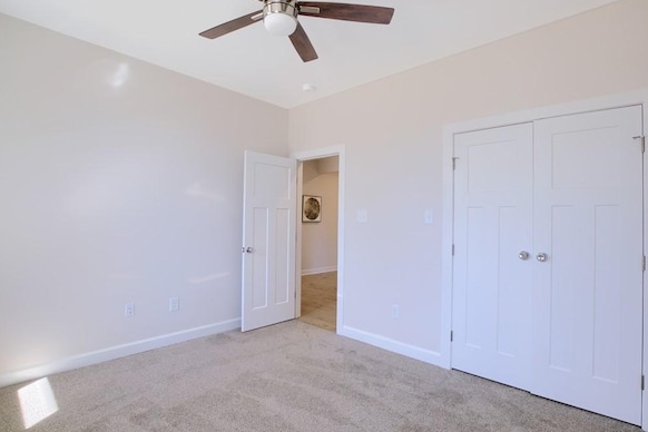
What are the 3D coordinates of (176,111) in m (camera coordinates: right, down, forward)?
(-1.46, -1.03, 3.28)

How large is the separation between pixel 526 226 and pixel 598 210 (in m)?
0.43

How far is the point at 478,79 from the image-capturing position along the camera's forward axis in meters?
2.66

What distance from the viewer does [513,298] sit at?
2.47 m

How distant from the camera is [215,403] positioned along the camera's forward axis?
7.27 feet

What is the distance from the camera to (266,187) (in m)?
3.79

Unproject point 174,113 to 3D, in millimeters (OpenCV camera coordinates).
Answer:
(-1473, -1015, 3267)

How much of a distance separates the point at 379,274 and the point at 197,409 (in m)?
1.89

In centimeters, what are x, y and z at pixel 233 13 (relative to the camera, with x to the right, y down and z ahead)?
(-63, -141, 231)

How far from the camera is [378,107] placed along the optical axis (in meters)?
3.31

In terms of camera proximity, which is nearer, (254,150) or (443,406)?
(443,406)

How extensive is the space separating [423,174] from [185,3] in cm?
222

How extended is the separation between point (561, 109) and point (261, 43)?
2.29 m

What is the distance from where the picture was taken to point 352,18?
1868mm

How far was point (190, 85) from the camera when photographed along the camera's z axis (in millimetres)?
3385

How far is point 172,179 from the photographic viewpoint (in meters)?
3.26

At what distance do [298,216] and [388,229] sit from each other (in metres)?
1.39

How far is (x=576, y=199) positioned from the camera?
2197 mm

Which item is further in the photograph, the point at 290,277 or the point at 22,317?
the point at 290,277

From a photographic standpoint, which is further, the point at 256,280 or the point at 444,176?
the point at 256,280

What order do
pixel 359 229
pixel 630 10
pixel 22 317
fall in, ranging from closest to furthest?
pixel 630 10
pixel 22 317
pixel 359 229

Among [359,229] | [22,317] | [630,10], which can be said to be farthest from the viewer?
[359,229]

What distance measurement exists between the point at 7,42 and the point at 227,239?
7.62 ft
